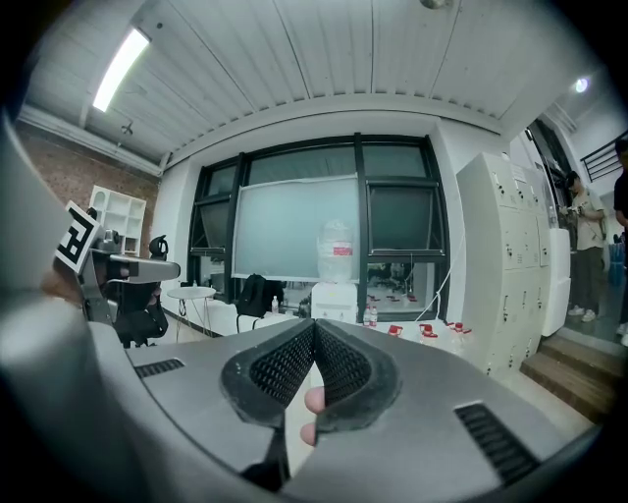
Depth difference? the point at (247, 243) vs. the point at (447, 265). In metres, please. 0.6 m
What's the spatial distance between the point at (257, 200) and the point at (247, 243) (metres)? 0.6 m
Guess how far the point at (257, 200) is from the lens. In metres, please. 1.8 m
Find the distance between the point at (282, 267) and the camera. In metres, please. 1.7 m
i need the depth for the point at (233, 209)
In metres, please. 1.8 m
